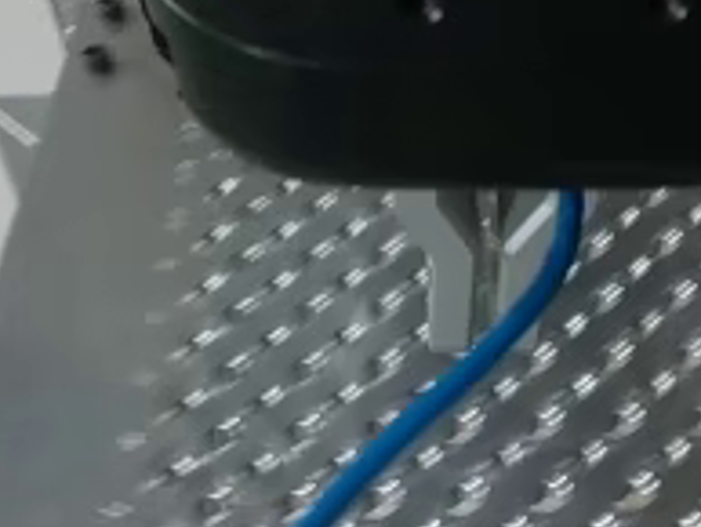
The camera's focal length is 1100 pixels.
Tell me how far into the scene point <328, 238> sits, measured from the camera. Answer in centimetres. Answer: The depth is 32.2 centimetres.
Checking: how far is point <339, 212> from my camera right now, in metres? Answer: 0.328 metres or so.
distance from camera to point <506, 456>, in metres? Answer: Approximately 0.269 metres.
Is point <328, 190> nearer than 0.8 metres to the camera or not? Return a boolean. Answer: True
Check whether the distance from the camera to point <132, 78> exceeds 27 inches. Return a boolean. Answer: False
